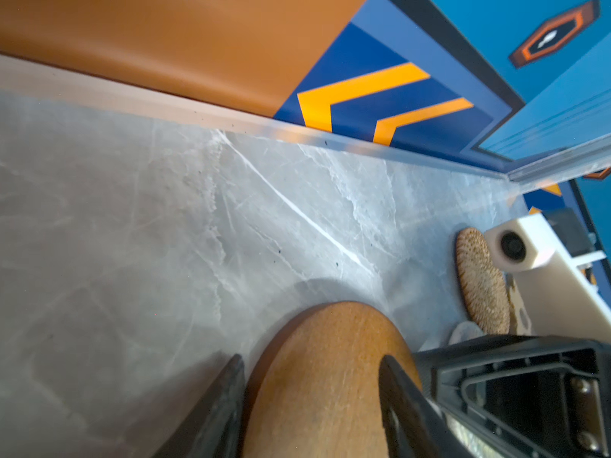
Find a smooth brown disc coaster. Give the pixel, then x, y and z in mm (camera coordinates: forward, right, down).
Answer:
[328, 377], at (110, 10, 59)

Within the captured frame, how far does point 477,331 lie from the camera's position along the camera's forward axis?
0.214 meters

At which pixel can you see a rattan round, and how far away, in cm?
(478, 282), 24.3 cm

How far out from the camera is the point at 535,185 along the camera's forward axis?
51.1cm

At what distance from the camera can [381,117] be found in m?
0.206

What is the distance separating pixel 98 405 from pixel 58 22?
0.403 ft

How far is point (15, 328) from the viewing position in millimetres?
71

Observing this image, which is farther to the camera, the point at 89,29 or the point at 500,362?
the point at 500,362

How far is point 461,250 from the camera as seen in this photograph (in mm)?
236

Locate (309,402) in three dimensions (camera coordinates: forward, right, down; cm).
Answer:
(10.3, 0.2, 6.4)

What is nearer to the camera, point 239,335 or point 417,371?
point 239,335

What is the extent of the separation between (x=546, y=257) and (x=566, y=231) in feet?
0.070

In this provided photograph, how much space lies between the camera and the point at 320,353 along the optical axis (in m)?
0.112

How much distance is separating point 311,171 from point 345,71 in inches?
2.27

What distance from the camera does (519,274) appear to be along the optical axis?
0.176 m

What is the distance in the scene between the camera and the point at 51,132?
0.085 meters

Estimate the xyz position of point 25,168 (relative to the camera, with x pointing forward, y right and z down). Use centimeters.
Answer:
(8.0, -8.4, -1.7)

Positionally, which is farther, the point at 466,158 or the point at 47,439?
the point at 466,158

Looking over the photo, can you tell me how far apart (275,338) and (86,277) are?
69 millimetres
